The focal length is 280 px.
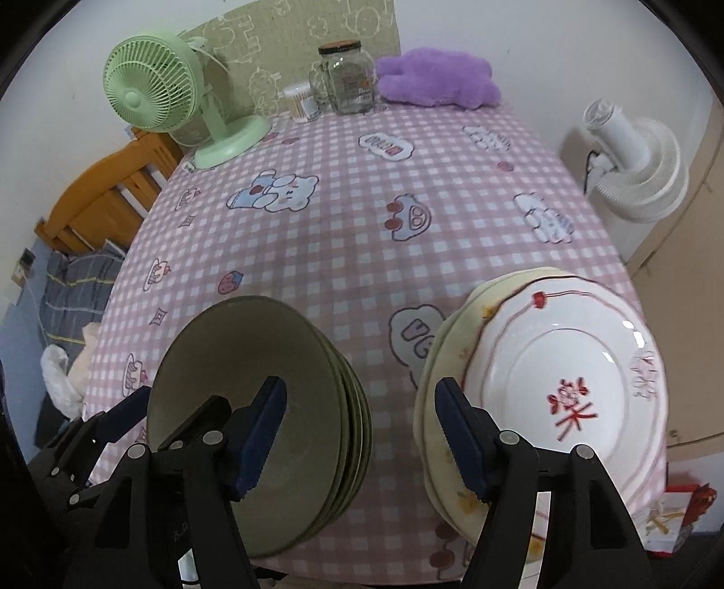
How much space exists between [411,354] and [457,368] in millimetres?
55

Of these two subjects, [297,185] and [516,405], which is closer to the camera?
[516,405]

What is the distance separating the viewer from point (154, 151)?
458 mm

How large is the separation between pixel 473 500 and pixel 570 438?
3.28 inches

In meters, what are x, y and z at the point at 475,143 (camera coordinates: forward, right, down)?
(0.320, 0.164, -0.236)

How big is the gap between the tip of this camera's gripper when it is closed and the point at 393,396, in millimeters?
76

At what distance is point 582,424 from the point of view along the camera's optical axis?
0.444ft

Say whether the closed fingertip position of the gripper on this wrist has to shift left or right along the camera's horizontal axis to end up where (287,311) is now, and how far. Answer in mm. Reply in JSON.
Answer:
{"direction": "left", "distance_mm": 33}

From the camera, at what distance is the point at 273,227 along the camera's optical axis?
295mm

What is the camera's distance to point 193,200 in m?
0.367

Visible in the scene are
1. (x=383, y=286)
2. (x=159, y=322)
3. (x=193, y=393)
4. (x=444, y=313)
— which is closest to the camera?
(x=193, y=393)

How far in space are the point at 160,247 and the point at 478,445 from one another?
441 mm

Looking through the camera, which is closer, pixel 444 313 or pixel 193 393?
pixel 193 393

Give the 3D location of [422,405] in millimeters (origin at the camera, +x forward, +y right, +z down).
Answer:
(155, 37, 56)

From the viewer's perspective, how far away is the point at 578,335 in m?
0.159

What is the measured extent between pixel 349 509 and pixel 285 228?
0.275 meters

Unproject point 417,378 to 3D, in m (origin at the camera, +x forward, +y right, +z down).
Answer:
(0.199, 0.043, 0.050)

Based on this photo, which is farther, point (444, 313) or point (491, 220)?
point (491, 220)

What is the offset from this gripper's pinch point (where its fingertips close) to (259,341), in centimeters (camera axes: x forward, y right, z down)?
(0.5, -5.2, -2.1)

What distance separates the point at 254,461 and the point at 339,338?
0.152 m

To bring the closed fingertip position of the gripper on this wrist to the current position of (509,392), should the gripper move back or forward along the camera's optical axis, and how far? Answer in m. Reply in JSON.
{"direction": "forward", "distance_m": 0.027}

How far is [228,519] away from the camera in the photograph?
1.78 inches

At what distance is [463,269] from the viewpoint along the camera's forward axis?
23.3 centimetres

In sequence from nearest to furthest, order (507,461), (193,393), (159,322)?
(507,461) < (193,393) < (159,322)

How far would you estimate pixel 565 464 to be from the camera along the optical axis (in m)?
0.061

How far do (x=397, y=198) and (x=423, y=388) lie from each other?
210mm

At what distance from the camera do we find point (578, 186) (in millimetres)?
263
